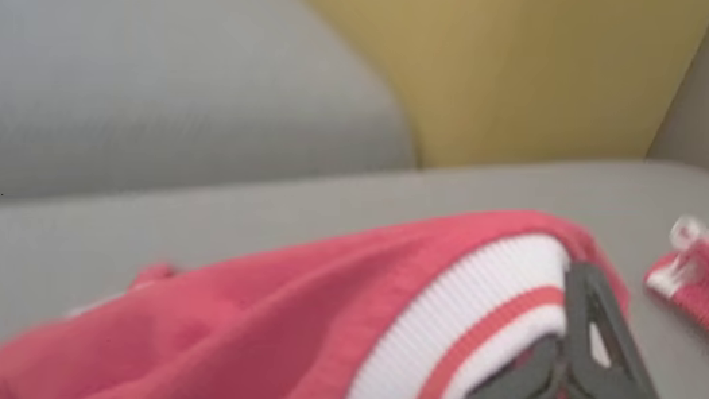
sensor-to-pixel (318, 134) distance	0.65 m
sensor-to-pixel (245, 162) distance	0.62 m
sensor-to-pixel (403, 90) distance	0.72 m
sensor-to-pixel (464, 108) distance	0.65 m
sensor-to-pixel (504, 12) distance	0.59 m
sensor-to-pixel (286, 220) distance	0.43 m
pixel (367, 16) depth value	0.78 m
